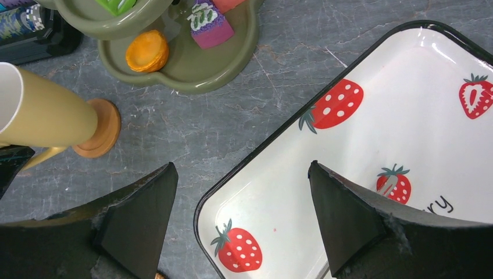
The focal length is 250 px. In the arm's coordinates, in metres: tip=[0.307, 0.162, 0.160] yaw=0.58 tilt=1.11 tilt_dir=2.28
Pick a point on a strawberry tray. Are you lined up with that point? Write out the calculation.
Strawberry tray: at (392, 126)
Going straight down, the gripper lands at: (277, 180)
Error right in the picture ≈ 0.125 m
Error up in the picture ≈ 0.054 m
Picture right, in the arm's axes = (cos(yaw), sin(yaw)) = (cos(0.58), sin(0.58)) = (0.836, 0.548)
Picture up, in the arm's axes = (-sin(yaw), cos(yaw)) = (-0.548, 0.836)
Move = error right × picture right + error up × picture up = 0.125 × (0.836, 0.548) + 0.054 × (-0.548, 0.836) = (0.075, 0.114) m
Goal = tip + move = (0.307, 0.162) + (0.075, 0.114) = (0.382, 0.276) m
Length of the move = √(0.075² + 0.114²) = 0.136 m
Lined up (within 0.02 m)? 0.136 ≥ 0.02, so no
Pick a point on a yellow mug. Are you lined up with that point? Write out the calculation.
Yellow mug: at (48, 119)
Going straight down, the gripper lands at: (277, 180)
Error right in the picture ≈ -0.227 m
Error up in the picture ≈ 0.062 m
Picture right, in the arm's axes = (cos(yaw), sin(yaw)) = (cos(0.58), sin(0.58)) = (0.836, 0.548)
Picture up, in the arm's axes = (-sin(yaw), cos(yaw)) = (-0.548, 0.836)
Move = error right × picture right + error up × picture up = -0.227 × (0.836, 0.548) + 0.062 × (-0.548, 0.836) = (-0.224, -0.073) m
Goal = tip + move = (0.307, 0.162) + (-0.224, -0.073) = (0.083, 0.089) m
Length of the move = √((-0.224)² + (-0.073)²) = 0.236 m
Lined up (within 0.02 m)? 0.236 ≥ 0.02, so no
